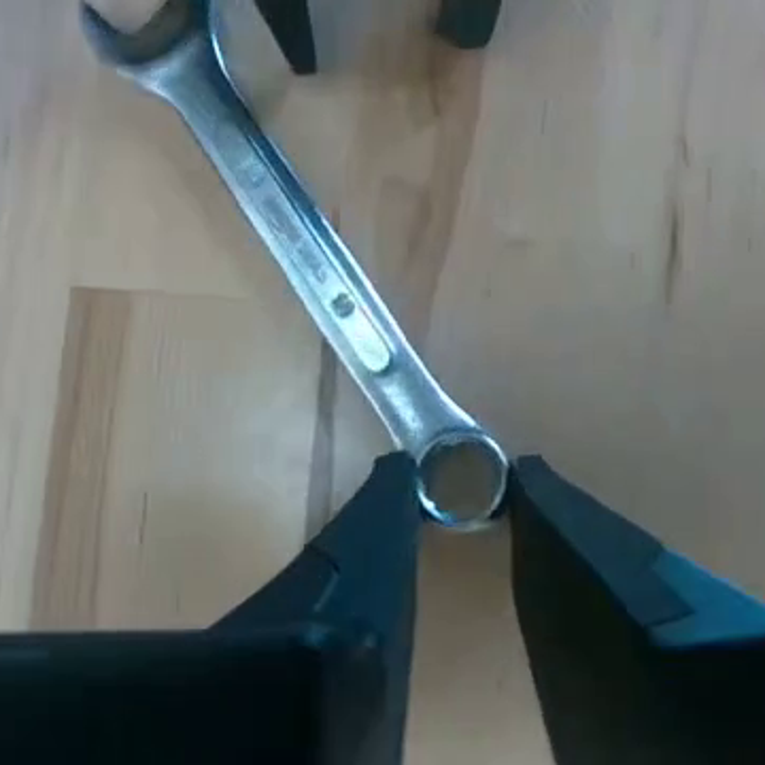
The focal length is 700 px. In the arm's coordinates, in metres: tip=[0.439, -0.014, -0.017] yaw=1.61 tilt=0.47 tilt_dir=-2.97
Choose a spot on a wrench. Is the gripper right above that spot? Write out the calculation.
Wrench: pixel (164, 56)
Spot straight below the gripper: (489, 495)
Error right in the image: about -0.050 m
Error up in the image: about 0.068 m
Image right, in the arm's axes = (cos(yaw), sin(yaw)) = (cos(1.61), sin(1.61)) = (-0.039, 0.999)
Image up, in the arm's axes = (-sin(yaw), cos(yaw)) = (-0.999, -0.039)
Move = error right * image right + error up * image up = -0.050 * (-0.039, 0.999) + 0.068 * (-0.999, -0.039) = (-0.066, -0.053) m
Goal = tip + move = (0.439, -0.014) + (-0.066, -0.053) = (0.373, -0.067) m
Distance to move = sqrt((-0.066)^2 + (-0.053)^2) = 0.085 m
Lined up (within 0.02 m)? 0.085 >= 0.02, so no
